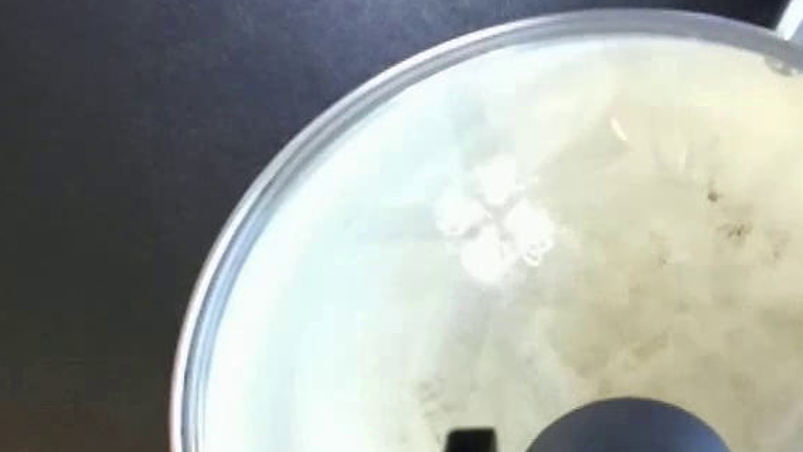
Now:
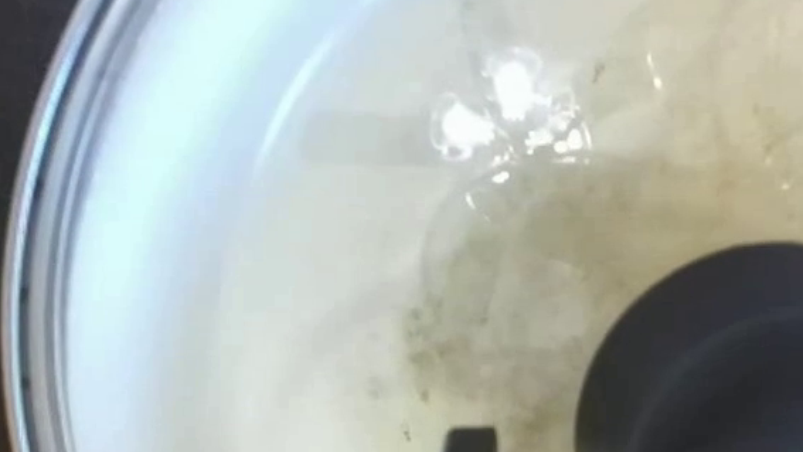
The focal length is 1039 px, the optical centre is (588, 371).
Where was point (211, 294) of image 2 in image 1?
[290, 388]
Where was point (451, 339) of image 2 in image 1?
[452, 401]
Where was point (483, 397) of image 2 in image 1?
hidden
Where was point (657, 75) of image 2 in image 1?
[586, 221]
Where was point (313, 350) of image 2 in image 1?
[359, 411]
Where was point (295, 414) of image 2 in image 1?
out of view
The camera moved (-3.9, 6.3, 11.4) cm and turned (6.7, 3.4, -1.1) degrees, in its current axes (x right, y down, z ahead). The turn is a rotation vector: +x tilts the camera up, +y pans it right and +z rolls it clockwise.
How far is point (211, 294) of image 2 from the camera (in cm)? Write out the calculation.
Same point in image 1: (290, 388)
Lens distortion: small
Corrected for the turn = (290, 388) rotated by (-6.7, -3.4, 1.1) degrees = (218, 505)
Parallax in y = 505 - 294 = 211 px
Pixels from centre = 505 - 371 = 134 px
Depth = (focal length * move down - pixels from centre * move ahead) / parallax = (1039 * 6.3 - 134 * 11.4) / 211 = (6545.7 - 1527.6) / 211 = 5018.1 / 211 = 23.8 cm
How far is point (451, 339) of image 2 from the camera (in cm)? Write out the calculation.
Same point in image 1: (452, 401)
Lens distortion: small
Corrected for the turn = (452, 401) rotated by (-6.7, -3.4, 1.1) degrees = (385, 521)
Parallax in y = 521 - 339 = 182 px
Pixels from centre = 521 - 371 = 150 px
Depth = (focal length * move down - pixels from centre * move ahead) / parallax = (1039 * 6.3 - 150 * 11.4) / 182 = (6545.7 - 1710) / 182 = 4835.7 / 182 = 26.6 cm
